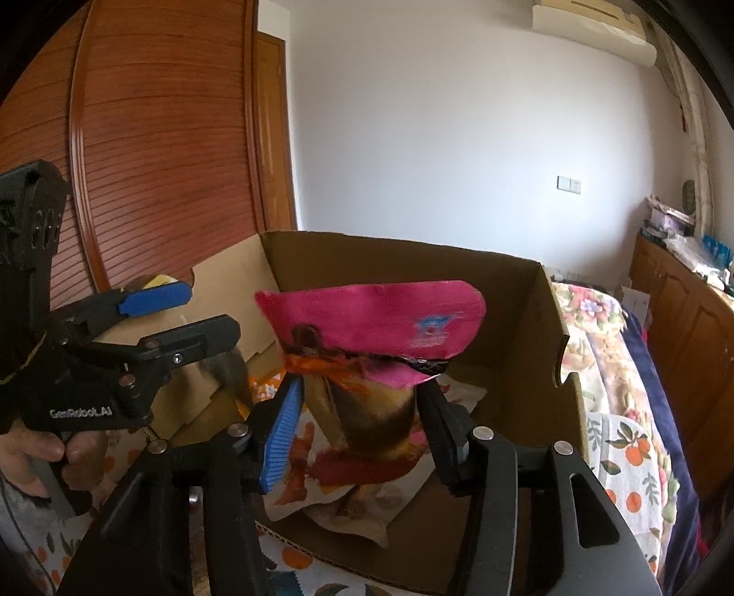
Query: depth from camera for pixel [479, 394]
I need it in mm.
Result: 229 millimeters
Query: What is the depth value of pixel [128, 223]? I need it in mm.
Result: 571 millimeters
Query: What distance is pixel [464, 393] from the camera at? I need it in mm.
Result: 230 millimeters
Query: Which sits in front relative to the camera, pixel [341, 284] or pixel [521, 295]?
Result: Pixel [521, 295]
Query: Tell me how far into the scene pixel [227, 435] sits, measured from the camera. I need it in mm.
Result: 71 millimeters
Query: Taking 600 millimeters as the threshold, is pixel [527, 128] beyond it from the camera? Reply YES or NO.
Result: YES
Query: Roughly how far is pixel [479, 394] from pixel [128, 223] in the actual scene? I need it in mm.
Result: 884 millimeters
